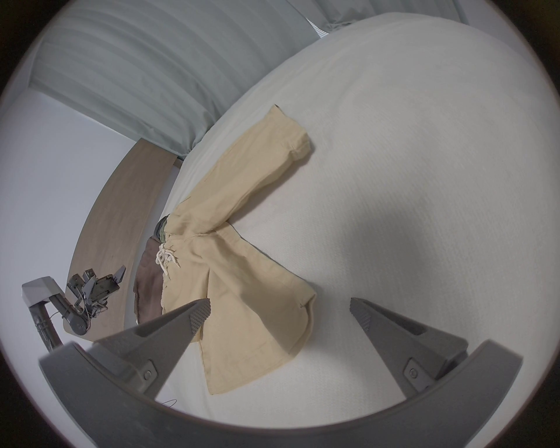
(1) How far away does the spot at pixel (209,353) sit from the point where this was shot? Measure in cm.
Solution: I'd say 15.4 cm.
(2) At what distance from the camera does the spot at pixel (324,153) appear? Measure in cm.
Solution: Close to 14.8 cm.
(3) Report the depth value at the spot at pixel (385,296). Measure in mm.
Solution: About 74 mm from the camera.
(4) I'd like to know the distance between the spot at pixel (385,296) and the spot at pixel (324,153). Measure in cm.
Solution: 14.0 cm or so.
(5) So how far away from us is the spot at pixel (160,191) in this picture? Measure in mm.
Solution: It's roughly 967 mm from the lens.
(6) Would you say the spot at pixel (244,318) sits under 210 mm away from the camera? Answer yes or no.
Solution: Yes
